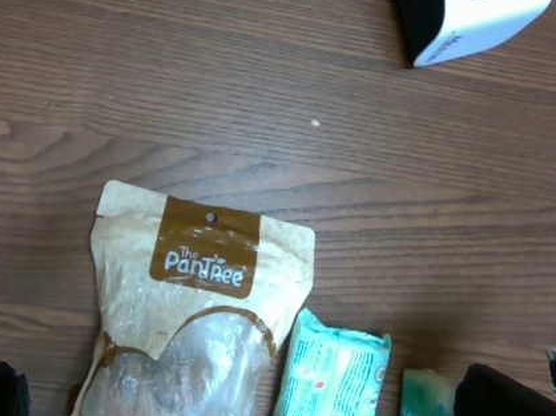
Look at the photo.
**Question:** Quick one: lateral offset from the jaws to the teal packet at (x=325, y=410)?
**Answer:** right by 7.0 cm

**Question:** What is the distance that the fingertips are from the PanTree snack pouch at (x=206, y=267)?
**Answer:** 19.2 cm

**Question:** Tell me whether the teal packet at (x=325, y=410) is above or below the gripper axis in the wrist view, and how far.
**Answer:** down by 17.5 cm

